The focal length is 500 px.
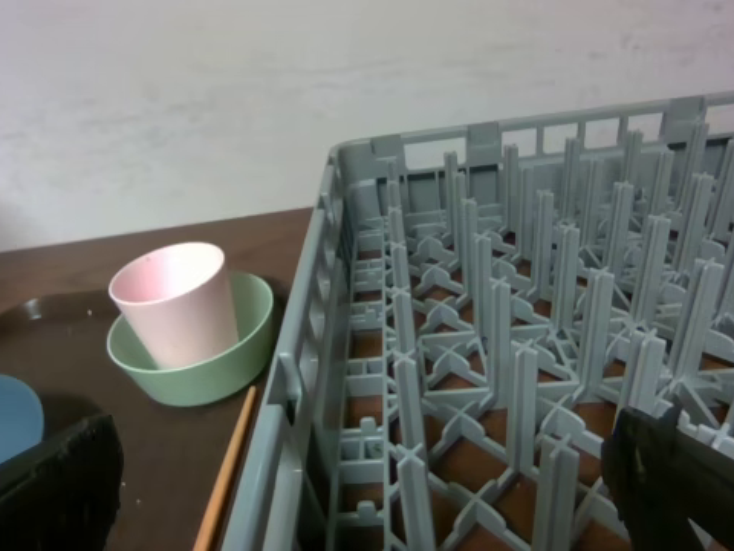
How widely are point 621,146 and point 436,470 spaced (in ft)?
1.252

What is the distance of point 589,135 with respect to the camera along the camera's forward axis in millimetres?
499

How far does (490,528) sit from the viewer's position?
0.235m

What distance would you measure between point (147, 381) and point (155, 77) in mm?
378

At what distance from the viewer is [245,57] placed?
0.532 metres

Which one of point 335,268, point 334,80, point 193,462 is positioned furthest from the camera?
point 334,80

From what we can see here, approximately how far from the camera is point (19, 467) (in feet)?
0.227

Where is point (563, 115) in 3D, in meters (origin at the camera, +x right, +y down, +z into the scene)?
(0.185, -0.151, 0.471)

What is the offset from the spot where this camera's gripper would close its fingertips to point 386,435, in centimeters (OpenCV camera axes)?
(1.3, 5.6, 18.8)

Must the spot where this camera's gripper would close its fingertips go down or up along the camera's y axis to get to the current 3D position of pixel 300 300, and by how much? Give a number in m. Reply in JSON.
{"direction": "up", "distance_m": 0.021}

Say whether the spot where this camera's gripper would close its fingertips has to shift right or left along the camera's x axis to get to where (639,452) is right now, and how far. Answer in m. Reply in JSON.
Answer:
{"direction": "right", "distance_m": 0.050}

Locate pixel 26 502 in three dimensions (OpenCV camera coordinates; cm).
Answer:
(-4.8, 3.2, 6.8)

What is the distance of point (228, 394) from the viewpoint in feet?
1.088

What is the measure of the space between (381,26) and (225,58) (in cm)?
17.2

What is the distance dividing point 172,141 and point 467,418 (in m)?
0.473

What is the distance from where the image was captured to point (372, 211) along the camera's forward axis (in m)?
0.516

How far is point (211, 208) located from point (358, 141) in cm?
23.0

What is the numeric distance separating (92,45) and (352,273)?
38.4cm

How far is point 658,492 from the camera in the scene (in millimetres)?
82

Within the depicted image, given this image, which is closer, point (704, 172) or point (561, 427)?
point (561, 427)

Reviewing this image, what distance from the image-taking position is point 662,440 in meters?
0.081

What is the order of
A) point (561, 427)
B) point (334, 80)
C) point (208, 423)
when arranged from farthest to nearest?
point (334, 80) > point (208, 423) > point (561, 427)

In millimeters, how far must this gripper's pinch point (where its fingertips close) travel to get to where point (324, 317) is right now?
207

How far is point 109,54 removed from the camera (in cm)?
52.6

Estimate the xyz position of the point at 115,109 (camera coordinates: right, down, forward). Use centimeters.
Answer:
(-28.8, -19.0, 55.6)

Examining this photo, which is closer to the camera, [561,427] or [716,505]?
[716,505]

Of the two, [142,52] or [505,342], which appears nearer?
[505,342]
